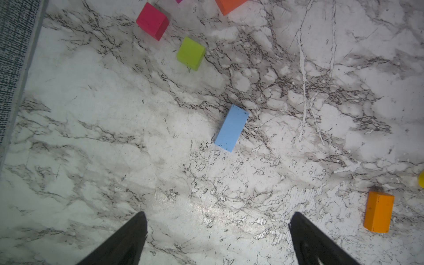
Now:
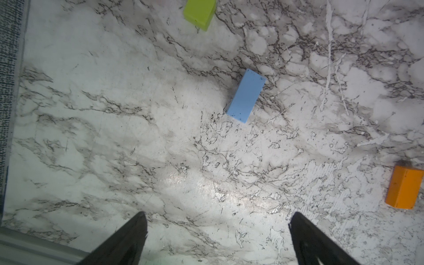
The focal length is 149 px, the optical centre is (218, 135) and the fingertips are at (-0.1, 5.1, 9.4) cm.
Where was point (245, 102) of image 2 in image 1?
[231, 132]
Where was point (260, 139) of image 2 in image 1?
[245, 166]
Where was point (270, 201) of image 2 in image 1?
[256, 226]
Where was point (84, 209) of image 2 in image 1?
[69, 237]
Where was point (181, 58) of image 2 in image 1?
[173, 93]
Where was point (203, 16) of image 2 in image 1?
[194, 58]
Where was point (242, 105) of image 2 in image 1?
[228, 135]
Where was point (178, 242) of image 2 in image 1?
out of view
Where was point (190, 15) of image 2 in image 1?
[182, 57]
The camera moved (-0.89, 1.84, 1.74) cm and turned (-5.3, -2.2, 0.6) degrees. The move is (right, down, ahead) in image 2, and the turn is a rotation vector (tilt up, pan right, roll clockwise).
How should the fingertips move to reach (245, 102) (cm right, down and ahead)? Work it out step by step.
Same point in image 1: (231, 132)
Lens distortion: small, but non-square pixels can throw off triangulation
Depth by eye ≈ 19.5 cm
Right of the camera = (x − centre x) × depth ÷ focal length = (245 − 218) × 19.5 ÷ 149 = 3.5 cm
Down from the camera = (y − centre y) × depth ÷ focal length = (102 − 135) × 19.5 ÷ 149 = -4.3 cm
Offset = (right, down, depth) − fingertips = (3.5, -4.3, 19.5) − (-0.1, 5.1, 9.4) = (3.6, -9.4, 10.1) cm
Between the fingers? no
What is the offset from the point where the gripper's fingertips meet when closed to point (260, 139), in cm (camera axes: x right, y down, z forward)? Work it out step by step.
Same point in image 1: (245, 166)
Lens distortion: small, but non-square pixels can throw off triangulation
Depth by eye ≈ 21.8 cm
Right of the camera ≈ 6.2 cm
Down from the camera ≈ 0.4 cm
Offset = (right, down, depth) − fingertips = (6.2, 0.4, 21.8) − (-0.1, 5.1, 9.4) = (6.3, -4.7, 12.4) cm
Between the fingers? no
